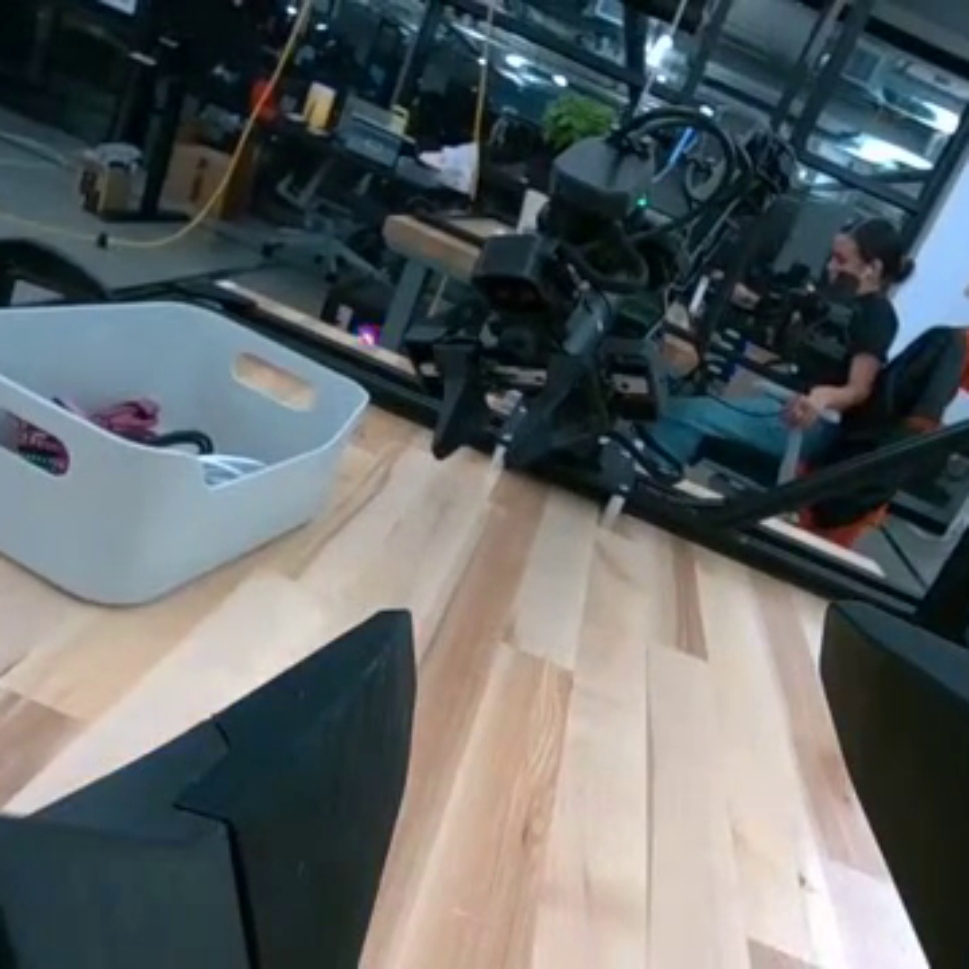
How far are the fingers' ends from the white bin near column 119, row 526?
11.6 inches
